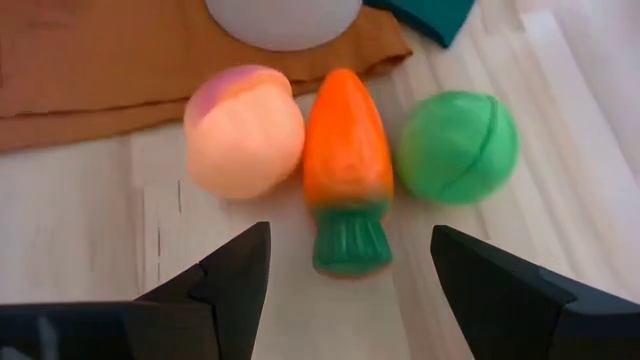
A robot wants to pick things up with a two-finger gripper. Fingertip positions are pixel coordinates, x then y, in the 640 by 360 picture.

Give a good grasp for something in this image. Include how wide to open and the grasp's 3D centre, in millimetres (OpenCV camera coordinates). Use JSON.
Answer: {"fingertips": [[391, 101], [494, 218]], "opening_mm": 71, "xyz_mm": [57, -11, 149]}

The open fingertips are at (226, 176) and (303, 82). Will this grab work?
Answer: No

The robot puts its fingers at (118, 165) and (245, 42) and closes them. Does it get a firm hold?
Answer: No

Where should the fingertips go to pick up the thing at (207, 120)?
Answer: [[256, 238], [274, 67]]

